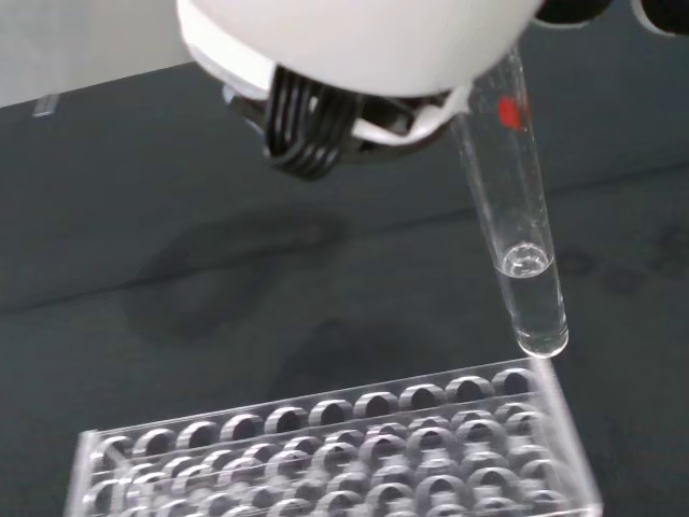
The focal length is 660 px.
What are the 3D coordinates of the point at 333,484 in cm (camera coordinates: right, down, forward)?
(-0.8, 13.1, 38.4)

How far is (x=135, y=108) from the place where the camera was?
0.720 m

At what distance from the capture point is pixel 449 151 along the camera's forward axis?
580 millimetres

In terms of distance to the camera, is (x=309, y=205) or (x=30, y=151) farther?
(x=30, y=151)

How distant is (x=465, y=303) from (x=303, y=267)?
0.132 metres

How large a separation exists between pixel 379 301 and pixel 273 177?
0.183 meters

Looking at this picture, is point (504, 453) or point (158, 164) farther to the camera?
point (158, 164)

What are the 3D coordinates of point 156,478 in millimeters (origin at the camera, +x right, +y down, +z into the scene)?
(-115, 132, 398)

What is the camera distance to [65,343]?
51.1 centimetres

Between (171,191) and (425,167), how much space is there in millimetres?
235

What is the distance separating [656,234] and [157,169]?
44.2 centimetres

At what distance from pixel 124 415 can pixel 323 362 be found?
142 millimetres

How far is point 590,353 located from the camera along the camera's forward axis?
1.388 ft

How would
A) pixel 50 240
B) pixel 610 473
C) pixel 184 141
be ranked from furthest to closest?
1. pixel 184 141
2. pixel 50 240
3. pixel 610 473

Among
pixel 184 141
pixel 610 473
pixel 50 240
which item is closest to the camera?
pixel 610 473

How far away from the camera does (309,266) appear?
1.700ft

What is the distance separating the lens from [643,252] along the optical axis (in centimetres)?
46.9

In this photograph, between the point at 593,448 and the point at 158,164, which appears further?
the point at 158,164

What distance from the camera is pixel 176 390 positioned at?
462 millimetres

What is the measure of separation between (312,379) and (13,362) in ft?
0.783

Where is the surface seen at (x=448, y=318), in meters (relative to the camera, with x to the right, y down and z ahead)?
(0.071, 0.041, 0.461)

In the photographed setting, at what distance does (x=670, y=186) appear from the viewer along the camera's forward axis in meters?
0.505

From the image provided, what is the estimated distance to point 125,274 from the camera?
550 mm
